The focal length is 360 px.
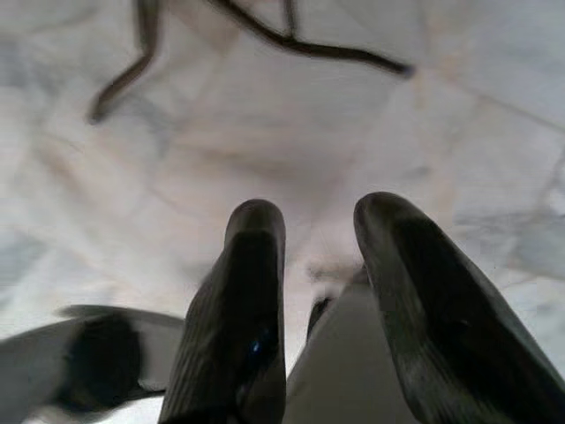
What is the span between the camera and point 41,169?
0.780 meters

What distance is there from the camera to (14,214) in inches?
30.55

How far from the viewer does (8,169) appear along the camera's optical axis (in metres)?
0.796

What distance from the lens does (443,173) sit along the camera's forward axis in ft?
2.025

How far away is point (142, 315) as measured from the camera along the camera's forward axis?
0.371 m

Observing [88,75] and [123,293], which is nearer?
[123,293]

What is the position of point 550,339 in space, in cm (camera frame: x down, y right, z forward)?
(20.4, 42.2, 55.7)

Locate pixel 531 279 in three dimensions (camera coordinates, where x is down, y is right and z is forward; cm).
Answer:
(11.3, 40.7, 57.5)

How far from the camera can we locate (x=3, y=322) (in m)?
0.742

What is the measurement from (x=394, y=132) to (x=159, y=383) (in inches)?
20.98

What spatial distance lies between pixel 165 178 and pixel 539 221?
0.678 metres

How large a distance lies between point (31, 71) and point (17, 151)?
189 millimetres

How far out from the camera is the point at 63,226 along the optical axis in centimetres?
74.8

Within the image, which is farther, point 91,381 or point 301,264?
point 301,264

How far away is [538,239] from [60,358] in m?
0.679

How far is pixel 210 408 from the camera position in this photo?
7.4 cm

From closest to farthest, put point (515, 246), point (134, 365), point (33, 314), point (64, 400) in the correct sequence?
point (64, 400) < point (134, 365) < point (515, 246) < point (33, 314)
